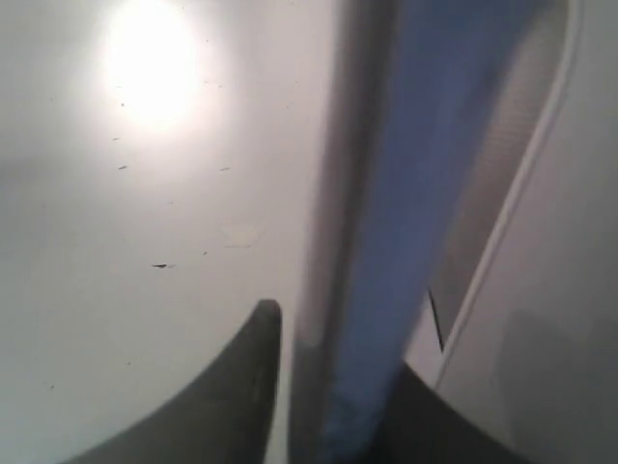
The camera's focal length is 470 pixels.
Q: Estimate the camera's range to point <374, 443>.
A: Roughly 6.6 centimeters from the viewpoint.
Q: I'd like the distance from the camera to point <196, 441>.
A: Around 6.2 centimeters.
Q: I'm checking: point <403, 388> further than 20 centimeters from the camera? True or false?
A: false
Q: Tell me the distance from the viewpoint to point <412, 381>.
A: Somewhere near 8.4 centimeters.
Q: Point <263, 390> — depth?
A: Around 8.4 centimeters.
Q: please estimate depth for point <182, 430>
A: The camera is 6.5 centimeters from point <182, 430>.
